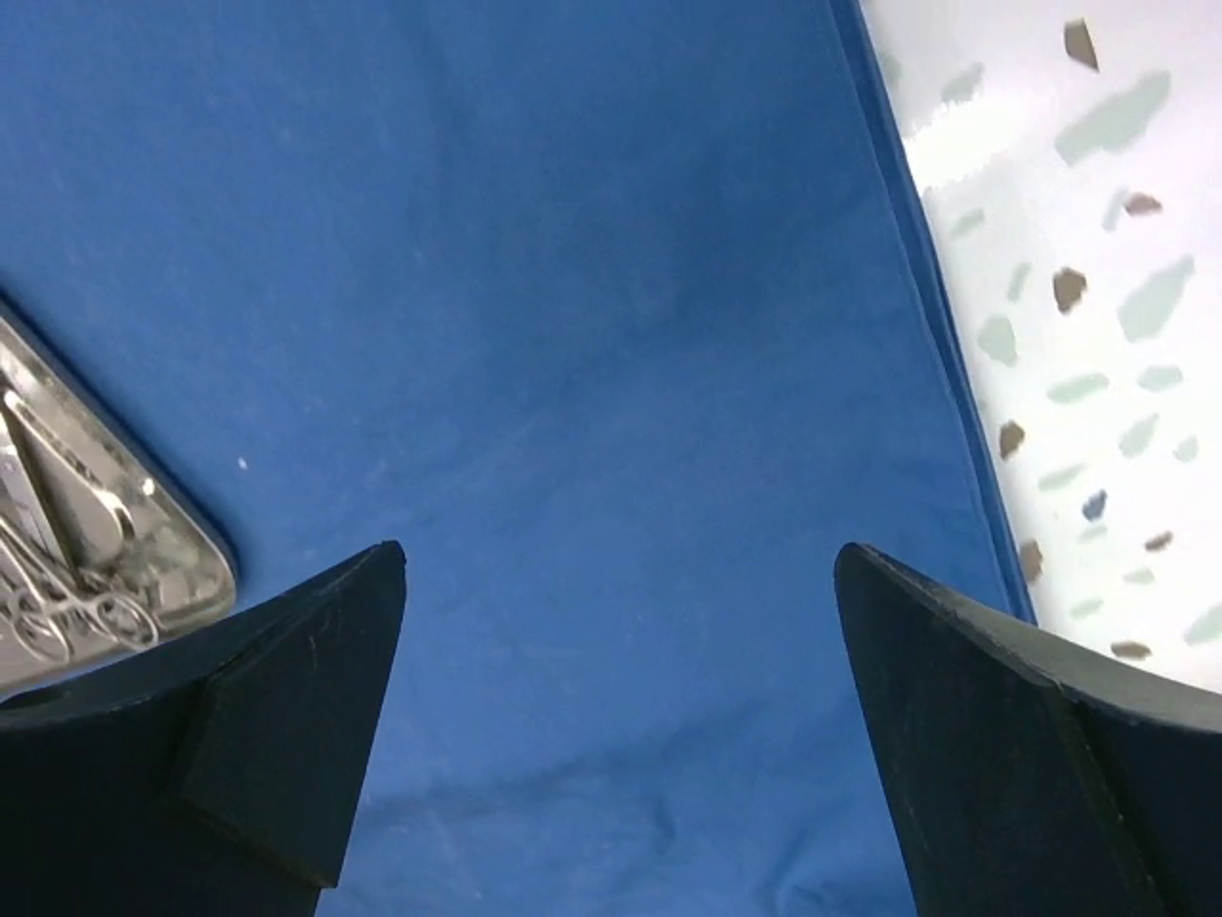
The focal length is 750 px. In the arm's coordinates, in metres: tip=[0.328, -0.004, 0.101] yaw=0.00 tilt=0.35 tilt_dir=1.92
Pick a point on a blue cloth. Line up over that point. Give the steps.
Blue cloth: pixel (548, 295)
Going straight down, the gripper lands at: (658, 379)
Offset right in the picture: about -0.032 m
Offset up in the picture: about 0.025 m
Picture right, in the arm's axes = (cos(yaw), sin(yaw)) = (cos(0.00), sin(0.00)) = (1.000, 0.000)
Picture up, in the arm's axes = (-sin(yaw), cos(yaw)) = (0.000, 1.000)
Move = offset right * picture right + offset up * picture up = -0.032 * (1.000, 0.000) + 0.025 * (0.000, 1.000) = (-0.032, 0.025) m
Target = tip + move = (0.328, -0.004) + (-0.032, 0.025) = (0.296, 0.021) m
Distance to move = sqrt((-0.032)^2 + 0.025^2) = 0.041 m
Lined up before the move (within 0.02 m)? 0.041 >= 0.02, so no
